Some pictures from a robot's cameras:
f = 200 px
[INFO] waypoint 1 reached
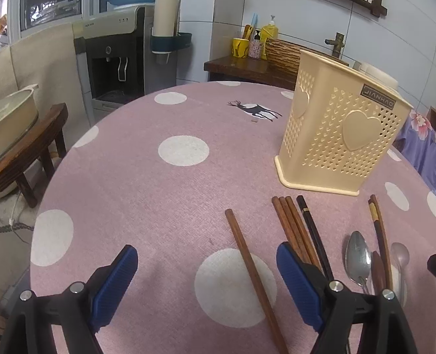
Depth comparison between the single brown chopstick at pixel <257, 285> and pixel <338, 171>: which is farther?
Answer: pixel <338, 171>
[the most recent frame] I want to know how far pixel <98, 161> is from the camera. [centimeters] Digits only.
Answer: 24.3
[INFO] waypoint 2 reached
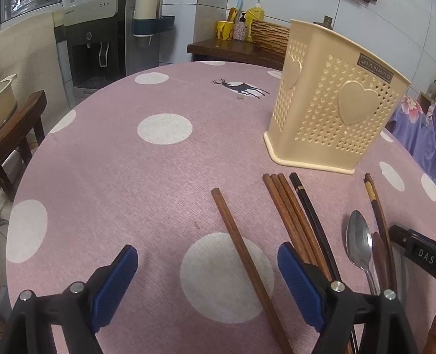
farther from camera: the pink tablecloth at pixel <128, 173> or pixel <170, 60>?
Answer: pixel <170, 60>
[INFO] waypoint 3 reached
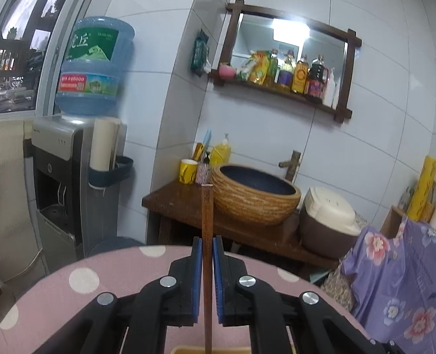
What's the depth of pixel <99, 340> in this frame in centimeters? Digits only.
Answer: 3.8
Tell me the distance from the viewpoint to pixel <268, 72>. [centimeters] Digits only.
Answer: 89.2
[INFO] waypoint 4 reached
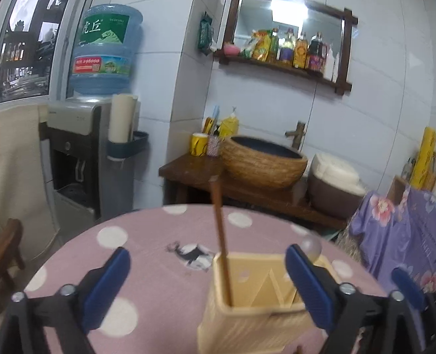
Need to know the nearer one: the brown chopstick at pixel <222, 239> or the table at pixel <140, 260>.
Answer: brown chopstick
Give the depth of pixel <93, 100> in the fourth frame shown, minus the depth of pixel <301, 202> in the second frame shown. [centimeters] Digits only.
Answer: 42.0
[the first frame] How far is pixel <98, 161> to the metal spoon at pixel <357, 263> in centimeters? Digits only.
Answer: 33.6
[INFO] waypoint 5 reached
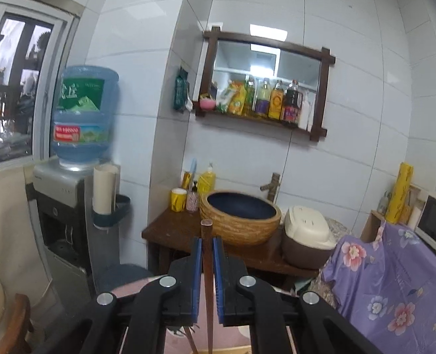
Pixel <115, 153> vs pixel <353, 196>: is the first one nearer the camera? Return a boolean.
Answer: True
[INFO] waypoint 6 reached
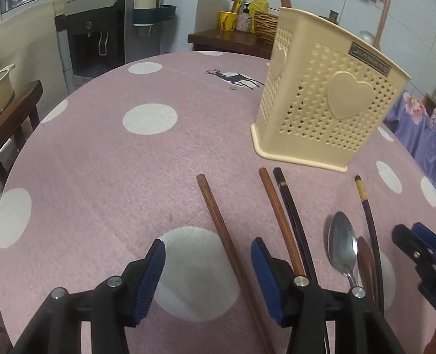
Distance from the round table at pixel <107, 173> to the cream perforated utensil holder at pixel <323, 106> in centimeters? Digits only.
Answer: 21.3
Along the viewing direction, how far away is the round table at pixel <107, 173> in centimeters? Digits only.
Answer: 17.4
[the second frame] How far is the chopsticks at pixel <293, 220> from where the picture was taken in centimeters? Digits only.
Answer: 17.1
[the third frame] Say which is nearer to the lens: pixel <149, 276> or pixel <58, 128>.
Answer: pixel <149, 276>
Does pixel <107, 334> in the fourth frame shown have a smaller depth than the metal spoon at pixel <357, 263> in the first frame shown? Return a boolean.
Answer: False
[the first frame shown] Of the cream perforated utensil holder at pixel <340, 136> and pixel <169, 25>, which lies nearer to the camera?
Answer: cream perforated utensil holder at pixel <340, 136>
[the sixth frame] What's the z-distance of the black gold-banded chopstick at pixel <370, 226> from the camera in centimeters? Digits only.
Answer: 17.9
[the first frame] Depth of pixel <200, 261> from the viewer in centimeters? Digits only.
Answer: 16.3
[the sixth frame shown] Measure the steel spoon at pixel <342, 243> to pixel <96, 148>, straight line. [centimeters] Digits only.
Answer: 26.1
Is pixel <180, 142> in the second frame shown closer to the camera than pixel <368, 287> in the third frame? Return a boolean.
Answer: True
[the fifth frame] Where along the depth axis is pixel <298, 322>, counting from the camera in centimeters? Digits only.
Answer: 6.0
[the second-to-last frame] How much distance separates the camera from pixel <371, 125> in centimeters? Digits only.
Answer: 97.9
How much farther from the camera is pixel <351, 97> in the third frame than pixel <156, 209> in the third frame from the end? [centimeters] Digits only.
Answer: 35.2
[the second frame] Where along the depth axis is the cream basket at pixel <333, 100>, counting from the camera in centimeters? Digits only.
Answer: 16.2
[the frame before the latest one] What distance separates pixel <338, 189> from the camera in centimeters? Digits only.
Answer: 110.4
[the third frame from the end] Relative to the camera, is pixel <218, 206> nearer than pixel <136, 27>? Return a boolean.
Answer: True
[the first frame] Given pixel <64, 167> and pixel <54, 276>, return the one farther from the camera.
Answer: pixel <64, 167>
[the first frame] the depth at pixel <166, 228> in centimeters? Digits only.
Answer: 18.3
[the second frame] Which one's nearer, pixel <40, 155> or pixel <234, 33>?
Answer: pixel <40, 155>
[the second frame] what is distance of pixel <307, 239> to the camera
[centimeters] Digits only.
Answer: 15.9
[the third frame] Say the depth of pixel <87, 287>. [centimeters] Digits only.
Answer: 29.8
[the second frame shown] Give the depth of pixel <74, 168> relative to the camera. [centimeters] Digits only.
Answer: 18.2
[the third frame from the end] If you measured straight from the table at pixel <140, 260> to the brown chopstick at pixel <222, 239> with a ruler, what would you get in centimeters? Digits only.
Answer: 24.7
